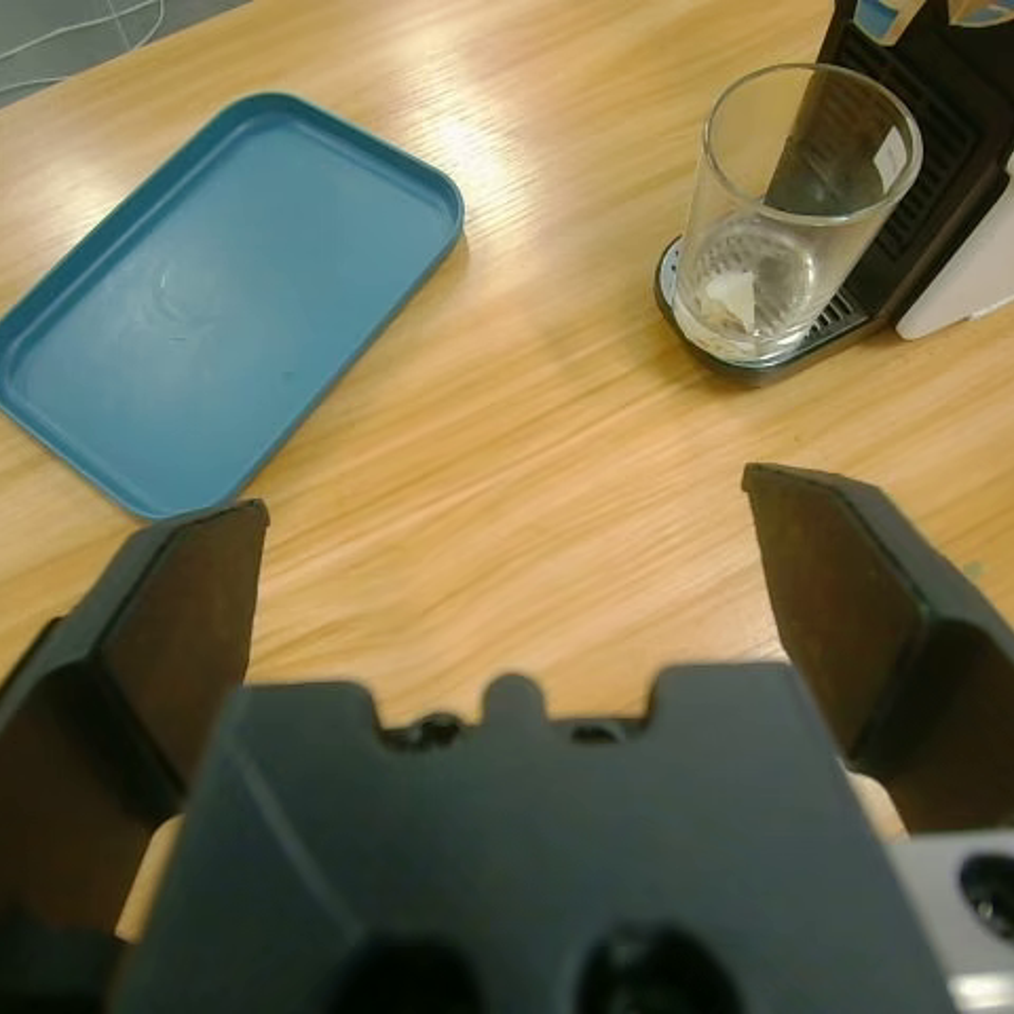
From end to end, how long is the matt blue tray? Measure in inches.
9.4
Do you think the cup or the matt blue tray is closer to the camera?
cup
